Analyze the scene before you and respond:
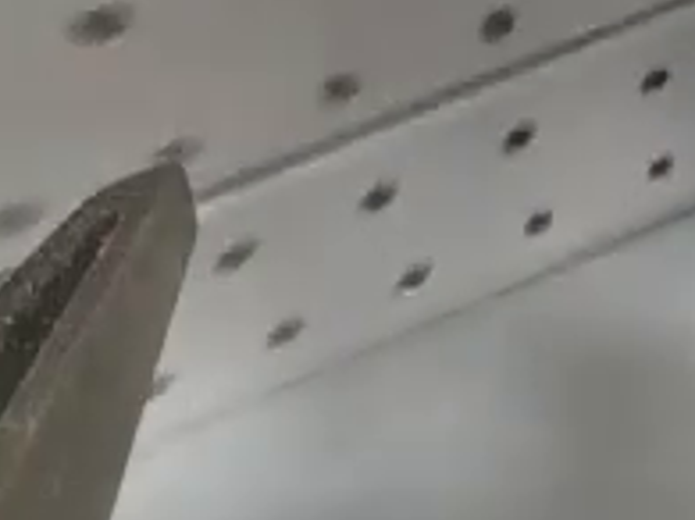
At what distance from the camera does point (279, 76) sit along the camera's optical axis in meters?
0.155

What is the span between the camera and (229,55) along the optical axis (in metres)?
0.151

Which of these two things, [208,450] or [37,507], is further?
[208,450]

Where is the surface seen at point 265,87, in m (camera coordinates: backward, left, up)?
(-0.156, 0.010, 0.022)

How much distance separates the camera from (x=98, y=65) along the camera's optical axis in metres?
0.146

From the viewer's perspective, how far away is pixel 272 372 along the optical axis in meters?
0.204

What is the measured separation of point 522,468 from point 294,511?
0.130ft

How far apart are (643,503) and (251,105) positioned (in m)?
0.091

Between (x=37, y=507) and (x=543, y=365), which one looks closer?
(x=37, y=507)

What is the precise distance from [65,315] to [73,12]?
1.84 inches

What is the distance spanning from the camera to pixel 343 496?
201 mm

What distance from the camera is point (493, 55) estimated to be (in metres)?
0.163

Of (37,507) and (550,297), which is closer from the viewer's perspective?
(37,507)

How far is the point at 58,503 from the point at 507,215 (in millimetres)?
106

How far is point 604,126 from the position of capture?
18.1cm

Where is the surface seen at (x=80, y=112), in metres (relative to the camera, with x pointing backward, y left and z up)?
(-0.151, 0.032, 0.018)

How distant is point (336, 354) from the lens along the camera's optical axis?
206 millimetres

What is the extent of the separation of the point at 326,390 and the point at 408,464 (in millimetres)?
21

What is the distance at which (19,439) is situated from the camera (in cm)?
9.5

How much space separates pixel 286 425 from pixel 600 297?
2.38 inches

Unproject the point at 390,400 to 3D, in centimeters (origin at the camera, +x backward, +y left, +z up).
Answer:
(-20.8, -0.8, -2.5)
